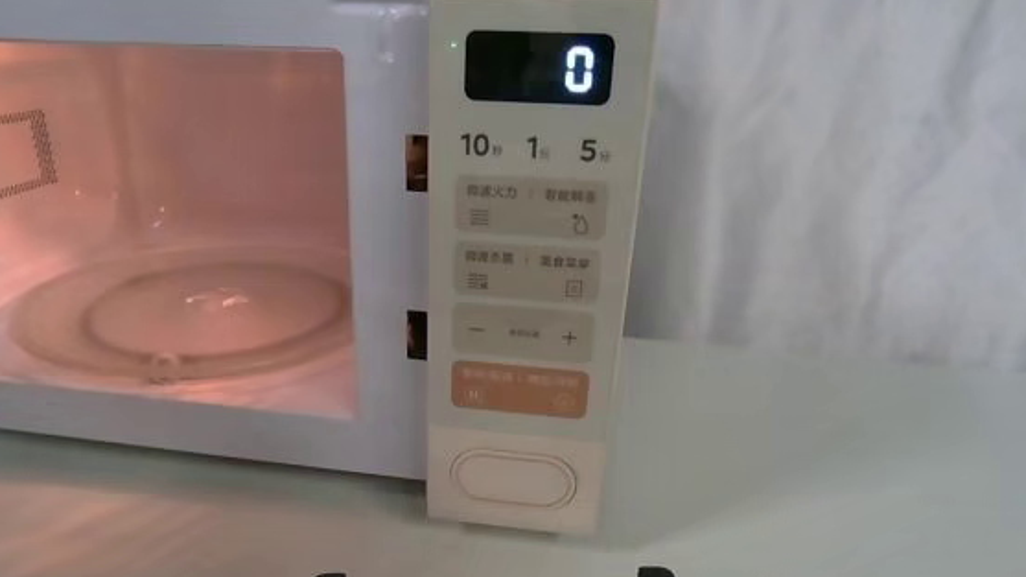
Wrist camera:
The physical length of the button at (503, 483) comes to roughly 6 cm.
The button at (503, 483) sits 33 cm from the camera.
